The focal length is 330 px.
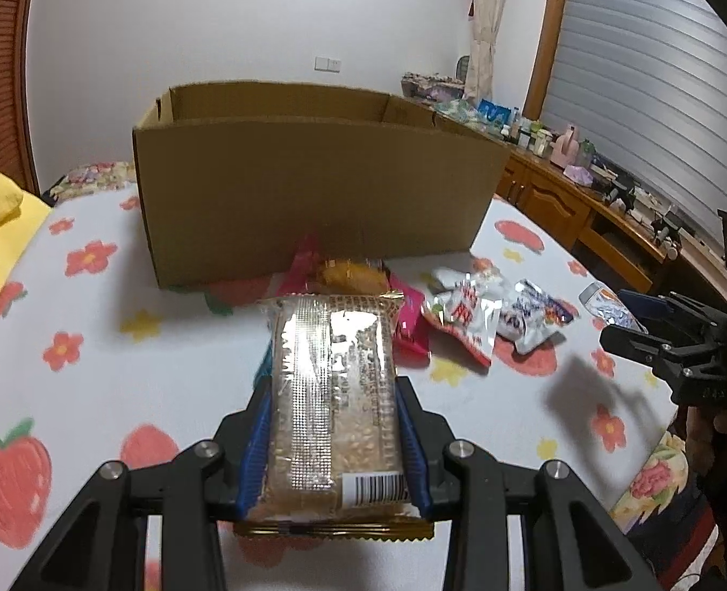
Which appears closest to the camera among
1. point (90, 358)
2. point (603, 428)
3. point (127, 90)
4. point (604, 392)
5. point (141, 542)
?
point (141, 542)

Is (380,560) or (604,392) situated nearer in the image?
(380,560)

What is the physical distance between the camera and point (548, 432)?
0.615ft

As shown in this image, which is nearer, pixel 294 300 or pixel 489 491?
pixel 489 491

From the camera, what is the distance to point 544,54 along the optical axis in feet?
4.356

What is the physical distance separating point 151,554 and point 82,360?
12.9 cm

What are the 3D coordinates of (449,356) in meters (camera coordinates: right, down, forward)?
(0.061, 0.042, 0.224)

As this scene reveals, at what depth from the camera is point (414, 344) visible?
0.219m

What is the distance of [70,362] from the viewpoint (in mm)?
145

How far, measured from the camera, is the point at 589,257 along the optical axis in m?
1.184

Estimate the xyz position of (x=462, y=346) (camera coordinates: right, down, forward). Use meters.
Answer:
(0.073, 0.037, 0.234)

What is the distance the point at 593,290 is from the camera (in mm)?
208

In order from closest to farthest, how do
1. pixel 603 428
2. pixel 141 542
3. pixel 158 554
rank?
pixel 141 542 < pixel 158 554 < pixel 603 428

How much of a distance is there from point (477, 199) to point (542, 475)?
10.61 inches

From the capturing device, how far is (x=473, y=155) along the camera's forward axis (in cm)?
25.1

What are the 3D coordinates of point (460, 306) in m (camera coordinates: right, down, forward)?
(0.073, 0.008, 0.244)

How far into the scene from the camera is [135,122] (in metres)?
1.399

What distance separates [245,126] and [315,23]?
6.648 feet

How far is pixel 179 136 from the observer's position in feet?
0.485

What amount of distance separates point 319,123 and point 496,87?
7.268 ft

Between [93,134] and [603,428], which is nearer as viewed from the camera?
[603,428]

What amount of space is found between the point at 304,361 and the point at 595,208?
1.381 m

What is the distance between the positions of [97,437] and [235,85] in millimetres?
384
